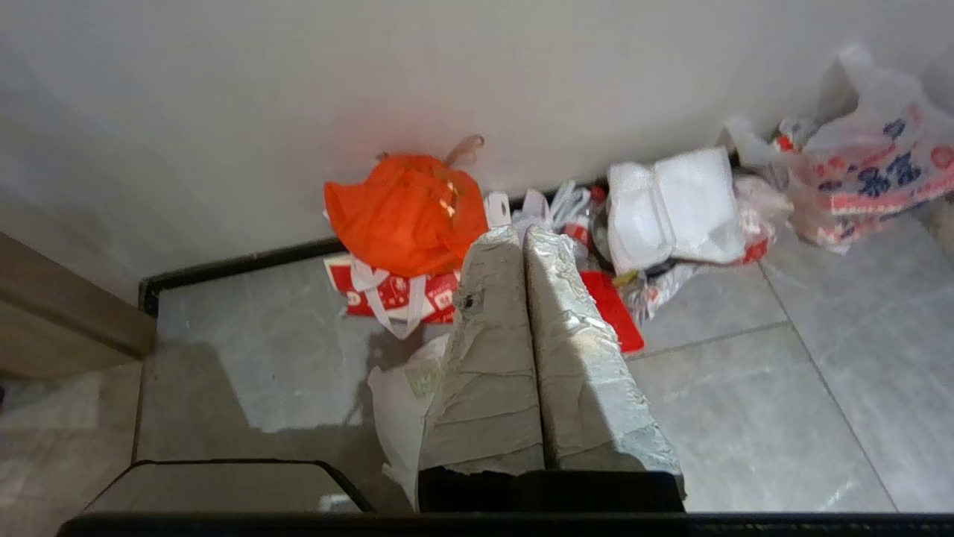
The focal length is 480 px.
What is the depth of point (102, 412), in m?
0.880
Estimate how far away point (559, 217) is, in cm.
96.4
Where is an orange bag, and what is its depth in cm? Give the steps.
Pixel: (408, 221)
Edges: (334, 230), (482, 199)
Span in the image = √((482 - 334)² + (230 - 199)²) = 151 px
True span ≈ 22.9 cm
Distance from the camera = focal length · true span / span in the image = 480 · 22.9 / 151 = 72.8 cm
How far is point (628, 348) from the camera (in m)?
0.854
